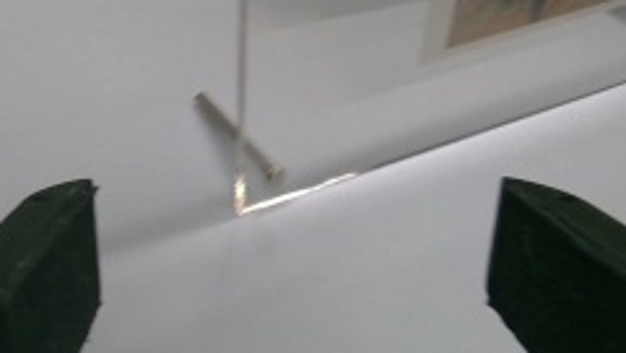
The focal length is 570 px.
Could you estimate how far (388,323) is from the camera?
202mm

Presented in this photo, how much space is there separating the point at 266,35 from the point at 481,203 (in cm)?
14.7

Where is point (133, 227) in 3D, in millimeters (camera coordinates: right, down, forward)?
(-68, 19, 207)

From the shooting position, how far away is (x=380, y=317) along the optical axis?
0.666 ft

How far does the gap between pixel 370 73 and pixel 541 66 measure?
0.355 ft

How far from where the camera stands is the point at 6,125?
22.9 cm

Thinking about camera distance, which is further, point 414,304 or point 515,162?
point 515,162

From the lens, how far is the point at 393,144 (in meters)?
0.271

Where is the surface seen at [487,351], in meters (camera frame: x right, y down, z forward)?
(0.059, 0.060, 0.202)

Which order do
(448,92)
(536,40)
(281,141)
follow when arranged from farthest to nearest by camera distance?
(536,40), (448,92), (281,141)

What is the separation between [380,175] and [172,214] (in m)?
0.094

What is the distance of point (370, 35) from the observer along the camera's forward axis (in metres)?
0.336

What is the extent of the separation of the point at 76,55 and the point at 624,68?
31.4 centimetres

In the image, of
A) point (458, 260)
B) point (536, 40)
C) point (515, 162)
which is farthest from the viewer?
point (536, 40)

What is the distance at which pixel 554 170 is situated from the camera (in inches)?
11.05

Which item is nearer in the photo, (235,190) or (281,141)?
(235,190)

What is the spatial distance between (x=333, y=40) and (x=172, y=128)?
120 millimetres

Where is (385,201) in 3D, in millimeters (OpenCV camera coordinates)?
(30, 10, 244)

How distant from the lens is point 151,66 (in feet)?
0.909

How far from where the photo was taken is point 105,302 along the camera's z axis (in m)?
0.183

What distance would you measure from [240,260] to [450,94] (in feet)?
0.523

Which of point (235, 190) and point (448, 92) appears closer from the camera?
point (235, 190)

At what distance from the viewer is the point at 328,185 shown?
9.60 inches
